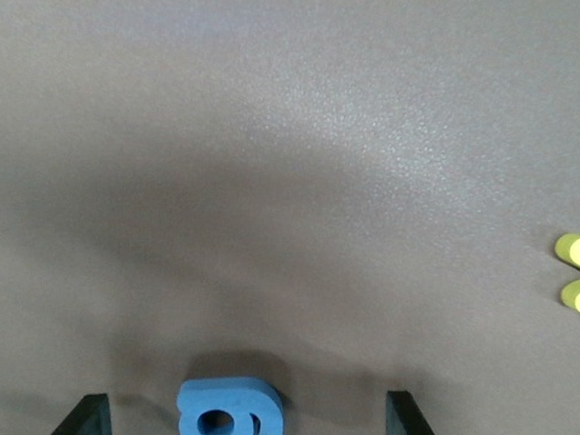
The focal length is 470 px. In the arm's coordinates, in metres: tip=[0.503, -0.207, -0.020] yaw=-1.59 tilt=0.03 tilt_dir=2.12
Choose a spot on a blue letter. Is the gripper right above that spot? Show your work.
Blue letter: at (230, 415)
Spot straight below the gripper: (249, 401)
Error right in the image: about -0.006 m
Error up in the image: about 0.001 m
Image right, in the arm's axes = (cos(yaw), sin(yaw)) = (cos(-1.59), sin(-1.59)) = (-0.019, -1.000)
Image up, in the arm's axes = (-sin(yaw), cos(yaw)) = (1.000, -0.019)
Move = error right * image right + error up * image up = -0.006 * (-0.019, -1.000) + 0.001 * (1.000, -0.019) = (0.001, 0.006) m
Target = tip + move = (0.503, -0.207) + (0.001, 0.006) = (0.504, -0.201) m
Length of the move = sqrt(0.001^2 + 0.006^2) = 0.006 m
Lined up (within 0.02 m)? 0.006 < 0.02, so yes
